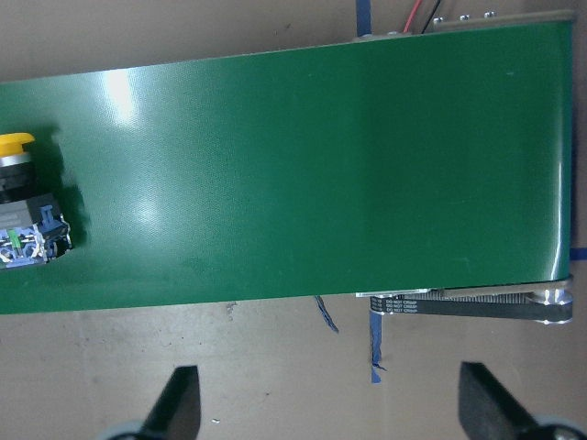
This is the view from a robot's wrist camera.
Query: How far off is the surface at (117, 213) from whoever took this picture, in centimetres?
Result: 27.3 centimetres.
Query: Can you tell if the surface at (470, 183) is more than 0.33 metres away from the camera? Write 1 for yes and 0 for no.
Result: 0
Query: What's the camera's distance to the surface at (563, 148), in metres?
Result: 0.247 metres.
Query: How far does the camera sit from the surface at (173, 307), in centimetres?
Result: 35.7 centimetres.
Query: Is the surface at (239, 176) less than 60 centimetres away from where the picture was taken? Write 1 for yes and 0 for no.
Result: 1
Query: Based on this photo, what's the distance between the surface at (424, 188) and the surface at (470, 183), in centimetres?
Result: 2.7 centimetres.
